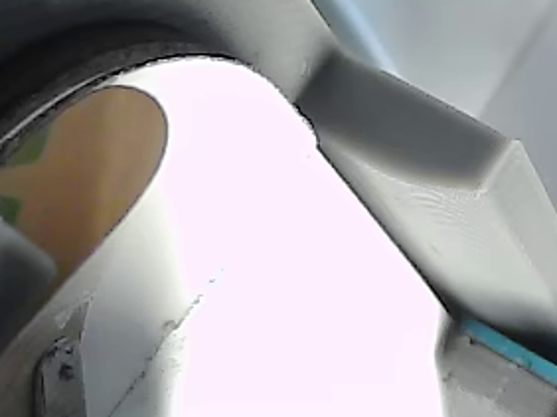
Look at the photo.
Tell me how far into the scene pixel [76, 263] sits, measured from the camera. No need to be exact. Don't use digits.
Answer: Eleven centimetres.
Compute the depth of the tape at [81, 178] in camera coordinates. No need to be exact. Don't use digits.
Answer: Ten centimetres.
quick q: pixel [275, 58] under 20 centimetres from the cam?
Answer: Yes.
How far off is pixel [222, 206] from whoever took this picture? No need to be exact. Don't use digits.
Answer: Twelve centimetres.
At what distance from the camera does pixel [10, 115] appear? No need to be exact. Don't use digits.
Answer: Ten centimetres.
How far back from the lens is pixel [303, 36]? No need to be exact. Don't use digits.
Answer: Thirteen centimetres.
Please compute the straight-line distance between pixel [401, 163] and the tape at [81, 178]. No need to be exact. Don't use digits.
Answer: Three centimetres.
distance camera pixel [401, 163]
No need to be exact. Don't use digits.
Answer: Thirteen centimetres.
